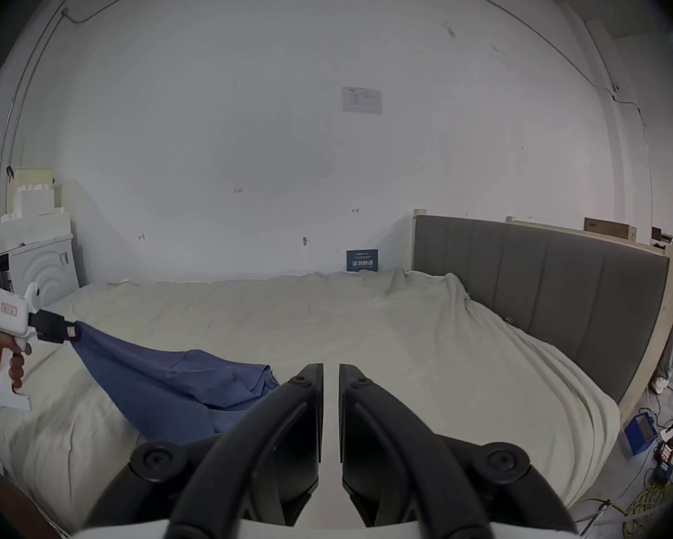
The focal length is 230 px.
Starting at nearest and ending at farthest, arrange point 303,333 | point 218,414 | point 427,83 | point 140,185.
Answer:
1. point 218,414
2. point 303,333
3. point 140,185
4. point 427,83

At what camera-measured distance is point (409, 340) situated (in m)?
0.560

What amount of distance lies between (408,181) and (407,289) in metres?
0.672

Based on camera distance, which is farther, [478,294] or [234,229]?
[234,229]

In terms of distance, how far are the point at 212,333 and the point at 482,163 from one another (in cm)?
171.8

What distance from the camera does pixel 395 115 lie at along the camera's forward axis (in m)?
1.111

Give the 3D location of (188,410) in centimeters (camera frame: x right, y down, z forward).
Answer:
(-25.0, 24.1, 29.9)

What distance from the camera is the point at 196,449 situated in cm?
5.0

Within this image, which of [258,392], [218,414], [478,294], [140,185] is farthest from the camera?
[140,185]

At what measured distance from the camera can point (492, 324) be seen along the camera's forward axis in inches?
21.32

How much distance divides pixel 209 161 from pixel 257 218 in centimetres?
41.6

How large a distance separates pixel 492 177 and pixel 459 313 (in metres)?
1.208

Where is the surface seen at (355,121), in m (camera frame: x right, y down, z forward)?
(0.107, -0.792, 1.093)

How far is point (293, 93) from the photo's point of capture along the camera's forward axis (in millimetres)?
1004

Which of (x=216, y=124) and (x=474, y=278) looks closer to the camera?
(x=474, y=278)

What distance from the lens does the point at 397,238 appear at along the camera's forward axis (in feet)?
4.205

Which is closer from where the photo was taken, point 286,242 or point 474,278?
point 474,278

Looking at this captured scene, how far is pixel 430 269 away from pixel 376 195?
1.602 ft

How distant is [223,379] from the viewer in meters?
0.403

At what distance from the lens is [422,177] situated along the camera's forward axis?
4.003 feet

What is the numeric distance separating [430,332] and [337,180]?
0.889m

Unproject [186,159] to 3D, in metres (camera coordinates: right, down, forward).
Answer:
(-0.803, -0.588, 0.996)

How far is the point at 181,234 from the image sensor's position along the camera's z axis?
108.6cm
